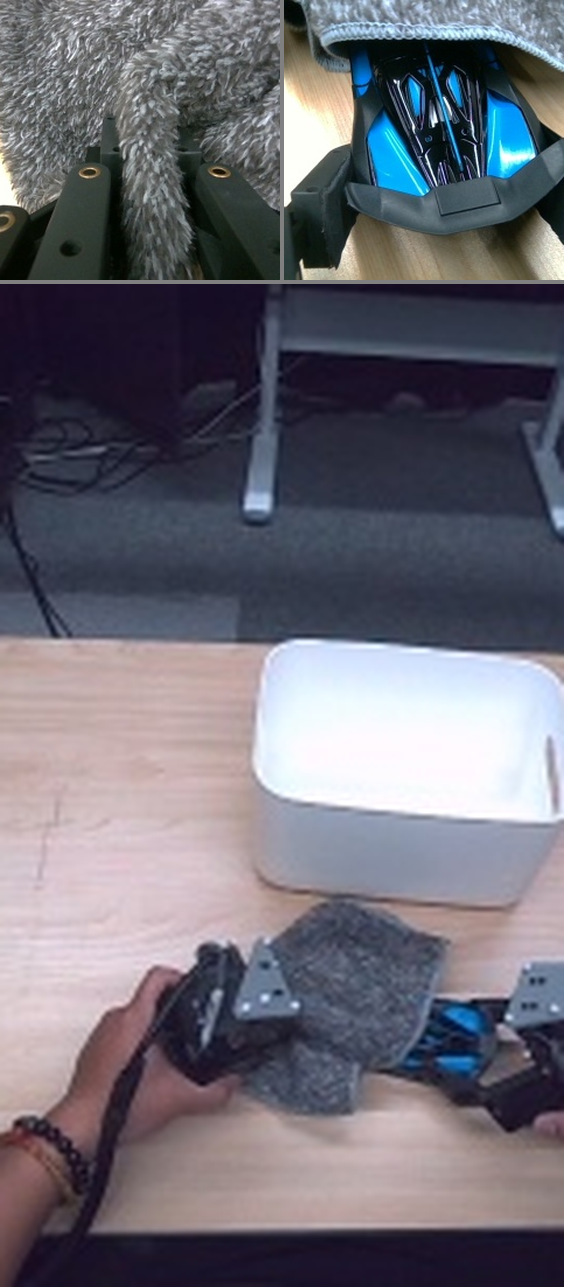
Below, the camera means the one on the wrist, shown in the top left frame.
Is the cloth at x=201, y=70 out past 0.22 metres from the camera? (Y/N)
N.
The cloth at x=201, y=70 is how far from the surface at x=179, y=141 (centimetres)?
2.9 centimetres.
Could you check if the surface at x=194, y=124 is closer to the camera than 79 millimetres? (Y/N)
N.
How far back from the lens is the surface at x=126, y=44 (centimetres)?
11.6 centimetres.
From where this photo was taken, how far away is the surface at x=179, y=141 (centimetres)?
9.1 centimetres.
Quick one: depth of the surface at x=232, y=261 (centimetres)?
5.6 centimetres.
